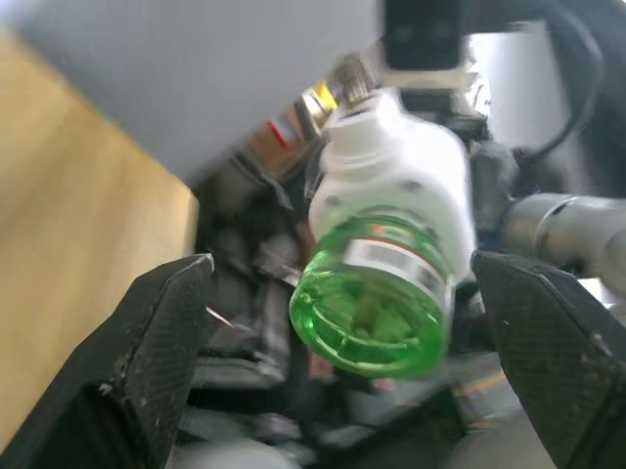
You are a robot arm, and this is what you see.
Q: Quick one: depth of the bottle at (377, 313)? No need to be exact. Answer in a sentence.
A: It's 10 centimeters away.
Q: Is the spot at pixel (567, 335) more than 3 centimeters from where the picture was taken? (Y/N)
A: Y
Q: depth check: the spot at pixel (137, 321) beyond the spot at pixel (474, 124)? (Y/N)
A: N
Q: Based on this photo, what's the distance between the bottle at (377, 313) and the spot at pixel (567, 335)? No need to be exact. Tell me briefly.
A: About 4 centimeters, straight-line.
Q: closest to cam between the spot at pixel (183, 382) and the spot at pixel (575, 213)? Tell me briefly.
A: The spot at pixel (183, 382), by the look of it.
Q: Is the distance from the camera to the spot at pixel (364, 320) smaller than the distance from the camera to the spot at pixel (572, 225)? (Y/N)
A: Y
